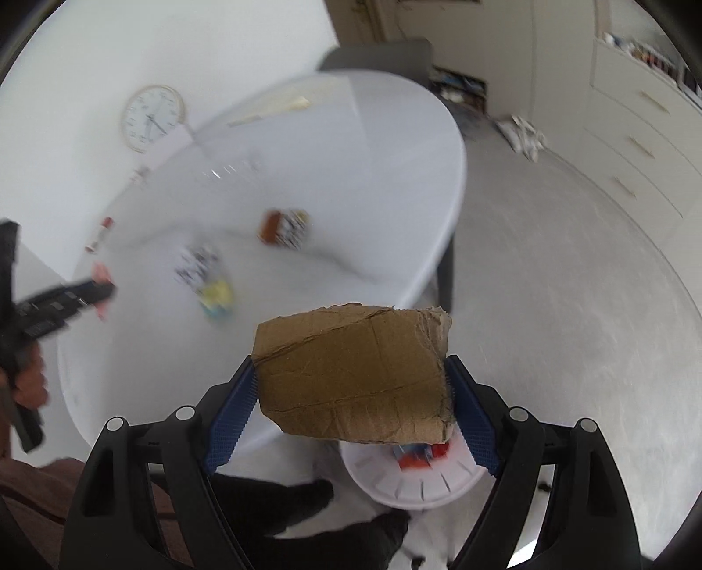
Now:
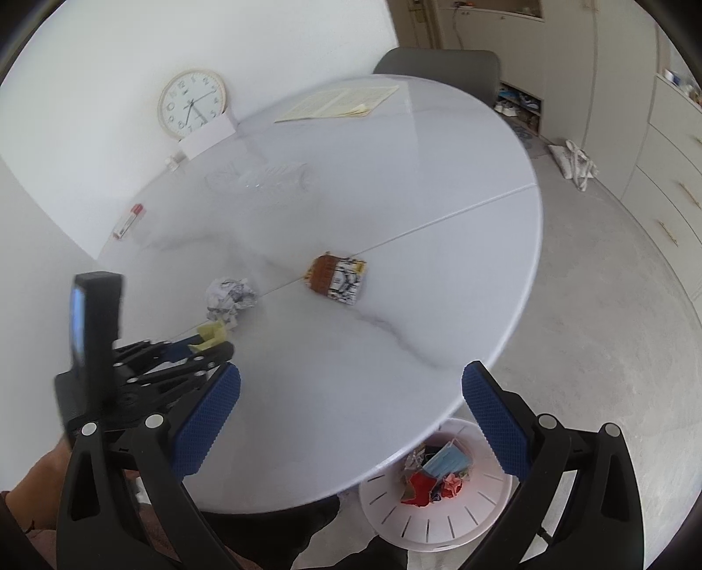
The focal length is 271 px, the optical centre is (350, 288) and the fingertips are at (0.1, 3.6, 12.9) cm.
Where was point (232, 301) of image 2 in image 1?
[196, 261]
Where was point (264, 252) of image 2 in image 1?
[223, 224]
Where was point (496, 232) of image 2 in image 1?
[424, 177]
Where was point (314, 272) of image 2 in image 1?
[265, 226]
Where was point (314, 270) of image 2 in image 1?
[265, 225]
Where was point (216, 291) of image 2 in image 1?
[180, 252]
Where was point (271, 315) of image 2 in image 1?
[230, 265]
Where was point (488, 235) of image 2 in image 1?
[417, 180]
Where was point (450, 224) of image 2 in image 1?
[383, 177]
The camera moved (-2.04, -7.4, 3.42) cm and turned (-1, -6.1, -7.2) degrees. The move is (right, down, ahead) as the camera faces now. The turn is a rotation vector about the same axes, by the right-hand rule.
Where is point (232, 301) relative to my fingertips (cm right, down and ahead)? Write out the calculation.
Same point in image 1: (196, 261)
Lens distortion: too large to triangulate
Depth ≈ 27.9 cm
Right of the camera ≈ -13.0 cm
Down from the camera ≈ 1.4 cm
Offset = (right, down, depth) - fingertips = (-13.0, 1.4, 27.9) - (0.1, 3.6, 12.9) = (-13.1, -2.2, 15.0) cm
Between the fingers? no
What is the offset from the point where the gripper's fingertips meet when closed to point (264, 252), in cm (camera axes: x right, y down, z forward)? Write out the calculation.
Same point in image 1: (223, 224)
Lens distortion: too large to triangulate
Depth ≈ 35.1 cm
Right of the camera ≈ -11.5 cm
Down from the camera ≈ -4.9 cm
Offset = (right, down, depth) - fingertips = (-11.5, -4.9, 35.1) - (0.1, 3.6, 12.9) = (-11.6, -8.5, 22.2) cm
Between the fingers? no
